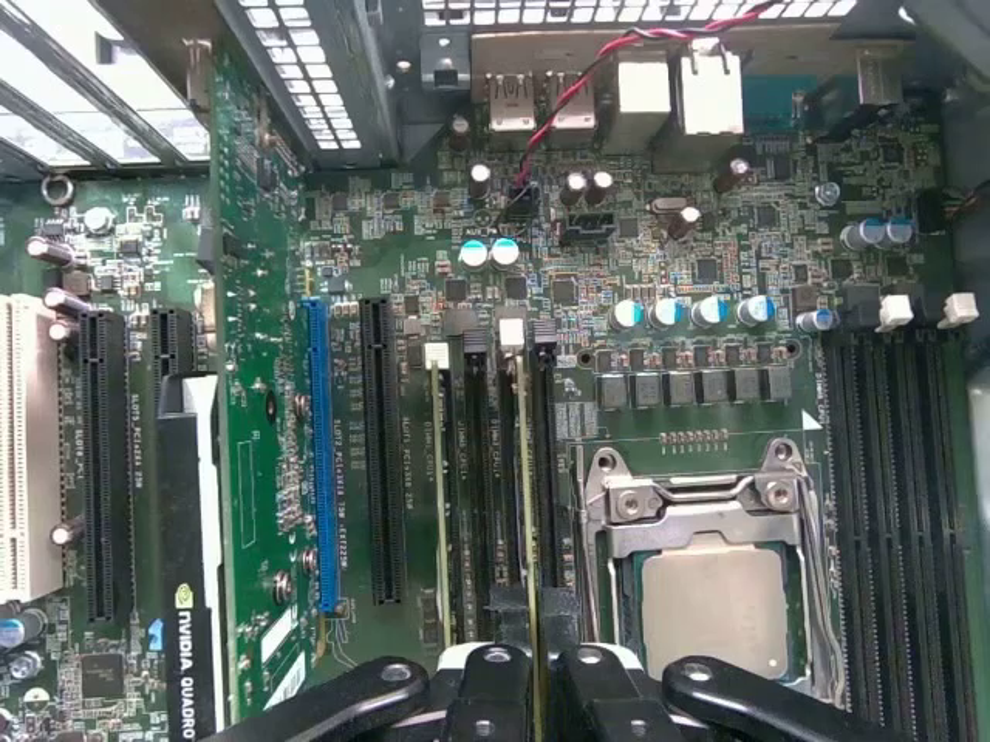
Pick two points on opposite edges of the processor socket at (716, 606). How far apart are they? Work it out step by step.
True size ≈ 4.4 cm
Edges: (642, 606), (786, 606)
Size in the image = 786 - 642 = 144 px
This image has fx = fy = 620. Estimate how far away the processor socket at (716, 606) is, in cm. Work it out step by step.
Depth = focal length · true size / size in the image = 620 · 4.4 / 144 = 18.9 cm
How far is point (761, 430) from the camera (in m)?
0.192
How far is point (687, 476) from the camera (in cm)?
18.6
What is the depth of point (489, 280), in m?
0.191
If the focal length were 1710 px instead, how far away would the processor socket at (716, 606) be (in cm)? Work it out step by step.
Depth = focal length · true size / size in the image = 1710 · 4.4 / 144 = 52.3 cm
